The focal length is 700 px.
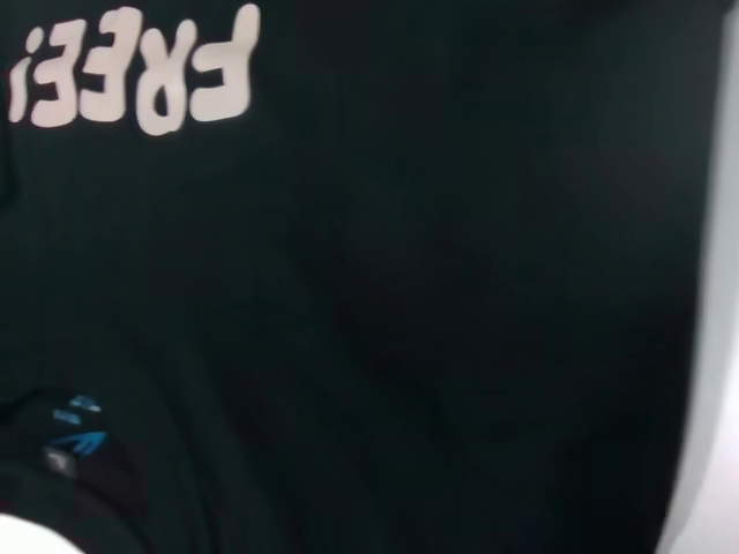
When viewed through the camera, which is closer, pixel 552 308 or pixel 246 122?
pixel 552 308

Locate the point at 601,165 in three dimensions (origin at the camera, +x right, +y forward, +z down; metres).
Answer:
(0.065, 0.205, -0.033)

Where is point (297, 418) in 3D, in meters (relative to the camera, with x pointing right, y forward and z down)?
(-0.029, 0.256, 0.051)

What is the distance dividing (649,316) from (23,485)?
288mm

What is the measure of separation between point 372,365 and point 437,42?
11.2 centimetres

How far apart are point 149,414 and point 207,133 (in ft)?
0.39

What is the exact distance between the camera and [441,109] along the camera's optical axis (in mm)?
233

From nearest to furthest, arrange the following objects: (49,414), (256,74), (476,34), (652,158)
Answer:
(652,158)
(476,34)
(256,74)
(49,414)

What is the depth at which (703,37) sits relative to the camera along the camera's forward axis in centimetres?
19.3

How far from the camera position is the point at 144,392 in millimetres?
296

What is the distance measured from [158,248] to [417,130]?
130 millimetres

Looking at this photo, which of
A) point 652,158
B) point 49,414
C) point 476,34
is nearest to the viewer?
point 652,158

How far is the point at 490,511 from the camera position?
22.0cm

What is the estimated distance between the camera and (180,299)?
0.29m

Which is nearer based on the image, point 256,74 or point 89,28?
point 256,74

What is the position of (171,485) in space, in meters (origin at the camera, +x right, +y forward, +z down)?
(-0.082, 0.282, 0.083)

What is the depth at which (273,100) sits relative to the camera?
27.4 centimetres

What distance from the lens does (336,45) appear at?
0.26m

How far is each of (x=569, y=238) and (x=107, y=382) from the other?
0.691 feet

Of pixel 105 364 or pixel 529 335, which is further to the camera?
pixel 105 364

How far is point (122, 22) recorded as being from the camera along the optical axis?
330 millimetres

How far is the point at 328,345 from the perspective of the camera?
9.91 inches

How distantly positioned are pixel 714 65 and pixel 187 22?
215mm
